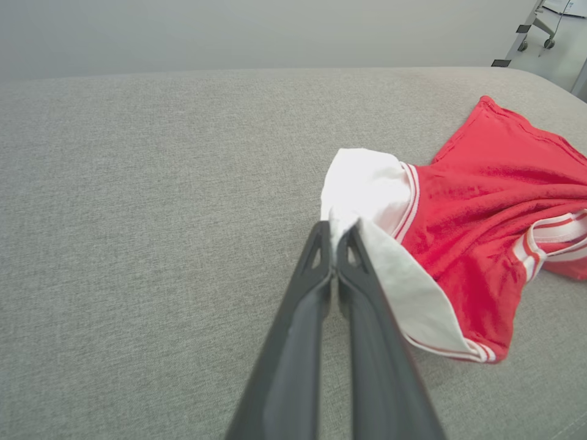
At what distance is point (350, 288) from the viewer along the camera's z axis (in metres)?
0.076

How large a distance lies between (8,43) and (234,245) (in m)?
0.617

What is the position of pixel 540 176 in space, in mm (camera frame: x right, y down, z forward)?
(257, -45, 282)

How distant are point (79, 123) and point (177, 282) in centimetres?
20.5

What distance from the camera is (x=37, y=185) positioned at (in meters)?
0.241

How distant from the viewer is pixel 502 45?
71.6cm

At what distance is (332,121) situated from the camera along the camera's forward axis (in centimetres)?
32.3

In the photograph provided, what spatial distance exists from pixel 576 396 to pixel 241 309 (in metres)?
0.238

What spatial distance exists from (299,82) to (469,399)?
37.3cm

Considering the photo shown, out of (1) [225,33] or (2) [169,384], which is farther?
(1) [225,33]

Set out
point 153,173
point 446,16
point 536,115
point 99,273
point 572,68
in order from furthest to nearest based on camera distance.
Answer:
point 572,68 > point 446,16 > point 536,115 > point 153,173 > point 99,273

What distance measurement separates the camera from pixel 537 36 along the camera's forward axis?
2.015 meters

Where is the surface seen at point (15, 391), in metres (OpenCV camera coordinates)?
(-0.145, 0.090, 0.162)

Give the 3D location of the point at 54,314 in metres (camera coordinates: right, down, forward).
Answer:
(-0.140, 0.056, 0.185)

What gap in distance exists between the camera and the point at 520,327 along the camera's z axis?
0.203 meters

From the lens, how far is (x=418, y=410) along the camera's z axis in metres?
0.052

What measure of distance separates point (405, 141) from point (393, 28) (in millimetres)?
476

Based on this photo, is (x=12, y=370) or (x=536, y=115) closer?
(x=12, y=370)

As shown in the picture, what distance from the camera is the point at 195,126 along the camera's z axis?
0.977 feet

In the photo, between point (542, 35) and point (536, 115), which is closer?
point (536, 115)

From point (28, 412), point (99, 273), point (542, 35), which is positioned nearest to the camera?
point (28, 412)

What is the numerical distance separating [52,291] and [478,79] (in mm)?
606

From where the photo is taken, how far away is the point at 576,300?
0.721 ft
